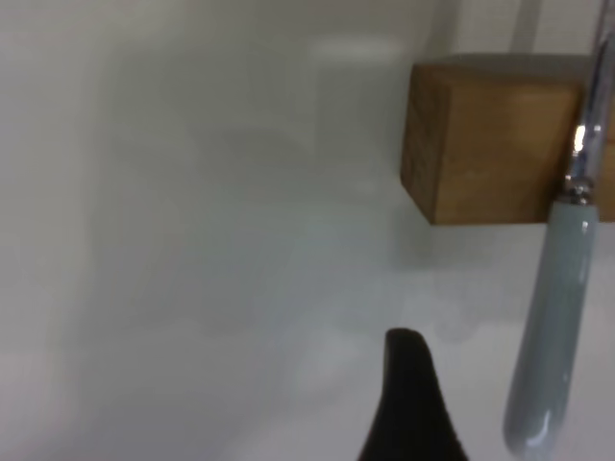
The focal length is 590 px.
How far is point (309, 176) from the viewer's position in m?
0.159

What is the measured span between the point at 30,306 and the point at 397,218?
0.345ft

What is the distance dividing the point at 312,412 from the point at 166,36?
0.393ft

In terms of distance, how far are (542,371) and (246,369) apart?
88mm

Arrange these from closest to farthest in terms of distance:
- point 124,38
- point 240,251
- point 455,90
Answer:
point 455,90, point 124,38, point 240,251

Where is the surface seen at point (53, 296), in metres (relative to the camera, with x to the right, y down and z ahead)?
(-0.072, 0.016, 0.164)

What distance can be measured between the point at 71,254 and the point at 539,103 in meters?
0.122

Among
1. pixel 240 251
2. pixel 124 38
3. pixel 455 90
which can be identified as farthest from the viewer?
pixel 240 251

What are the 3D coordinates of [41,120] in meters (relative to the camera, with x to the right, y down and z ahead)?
(-0.067, -0.029, 0.146)

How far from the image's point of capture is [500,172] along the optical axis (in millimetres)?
127

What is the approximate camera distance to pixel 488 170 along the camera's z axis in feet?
0.416

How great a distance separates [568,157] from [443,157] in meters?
0.027

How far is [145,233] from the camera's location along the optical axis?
6.30 inches

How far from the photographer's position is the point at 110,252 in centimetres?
16.1

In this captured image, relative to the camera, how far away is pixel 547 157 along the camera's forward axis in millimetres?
127

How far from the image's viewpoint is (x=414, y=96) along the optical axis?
14.7 cm

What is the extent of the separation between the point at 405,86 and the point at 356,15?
22 mm

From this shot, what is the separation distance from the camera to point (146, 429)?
18.5cm

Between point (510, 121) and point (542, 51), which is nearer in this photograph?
point (510, 121)

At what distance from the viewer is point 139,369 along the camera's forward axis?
17.6 centimetres

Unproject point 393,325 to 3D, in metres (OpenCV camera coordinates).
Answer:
(0.024, 0.027, 0.180)

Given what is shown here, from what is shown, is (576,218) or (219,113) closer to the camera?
(576,218)

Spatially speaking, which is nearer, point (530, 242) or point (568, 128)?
point (568, 128)
